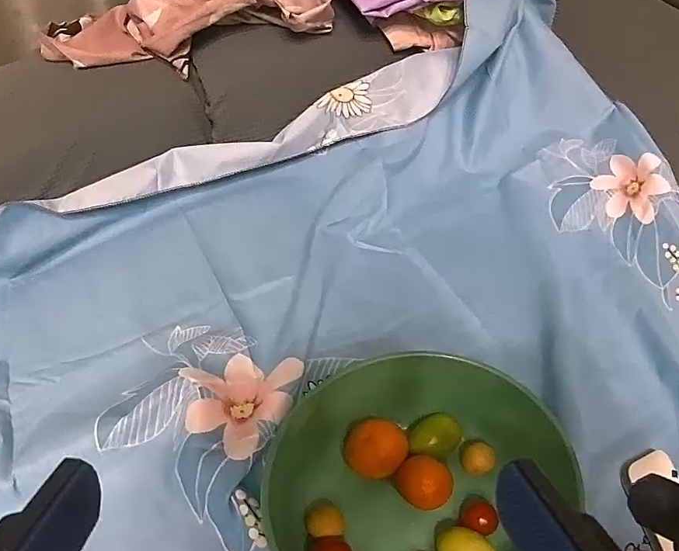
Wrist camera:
Comparing how far the spot at pixel (217, 4) and the spot at pixel (385, 547) are from the camera, the farther is the spot at pixel (217, 4).
Of the spot at pixel (588, 199) and the spot at pixel (306, 419), nearest the camera position is the spot at pixel (306, 419).
The photo places the spot at pixel (485, 472) at a depth of 334 millimetres.
Between the spot at pixel (189, 373) and the spot at pixel (14, 22), the greater distance from the camera belongs to the spot at pixel (14, 22).
A string stretched from the spot at pixel (306, 419) to the spot at pixel (588, 199) would measure 485 millimetres.
